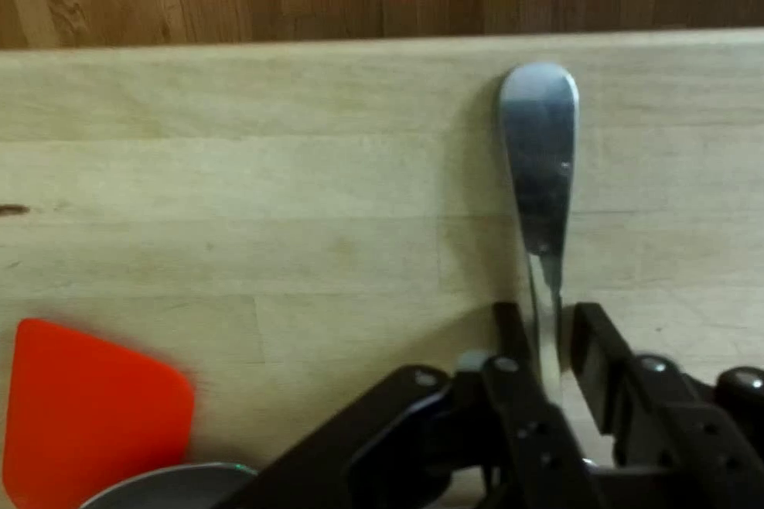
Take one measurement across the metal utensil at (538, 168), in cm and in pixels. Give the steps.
Physical size ≈ 8.6 cm
Opposite edges: (538, 63), (538, 364)
Size in pixels = 364 − 63 = 301 px
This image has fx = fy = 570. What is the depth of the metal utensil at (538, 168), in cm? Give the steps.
Distance from the camera = focal length × physical size / size in pixels = 570 × 8.6 / 301 = 16.3 cm
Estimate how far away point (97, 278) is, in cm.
16.7
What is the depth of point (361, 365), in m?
0.177
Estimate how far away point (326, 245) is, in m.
0.162
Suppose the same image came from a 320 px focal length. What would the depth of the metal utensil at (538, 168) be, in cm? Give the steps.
Distance from the camera = focal length × physical size / size in pixels = 320 × 8.6 / 301 = 9.1 cm
